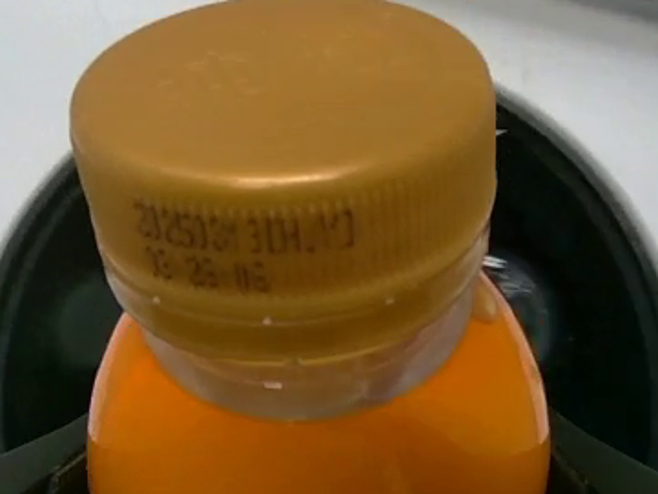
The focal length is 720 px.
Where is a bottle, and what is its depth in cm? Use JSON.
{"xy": [321, 451], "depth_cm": 8.3}
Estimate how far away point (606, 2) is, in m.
0.551
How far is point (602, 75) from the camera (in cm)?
53.7
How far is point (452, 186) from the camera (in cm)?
7.1
